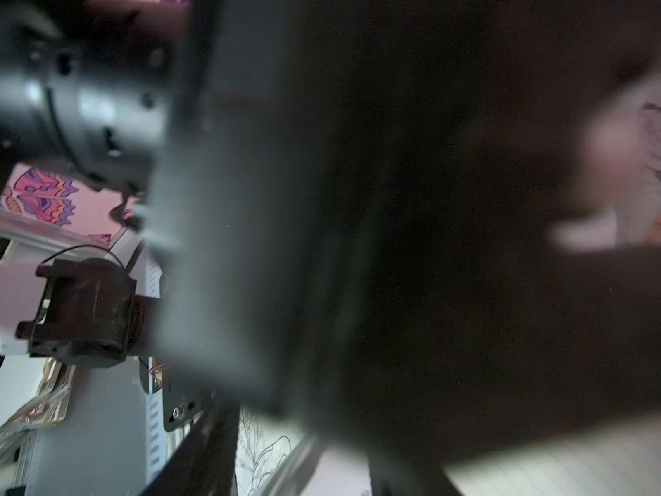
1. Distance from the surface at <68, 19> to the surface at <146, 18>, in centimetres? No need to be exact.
Best guess: 2 cm.
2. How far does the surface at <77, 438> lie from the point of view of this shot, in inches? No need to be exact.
16 in from the camera.
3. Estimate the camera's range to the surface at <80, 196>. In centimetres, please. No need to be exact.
47 cm from the camera.
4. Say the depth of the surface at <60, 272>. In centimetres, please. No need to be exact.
Around 23 cm.
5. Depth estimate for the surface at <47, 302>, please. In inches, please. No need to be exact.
I'd say 8 in.
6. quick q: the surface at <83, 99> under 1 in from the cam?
no
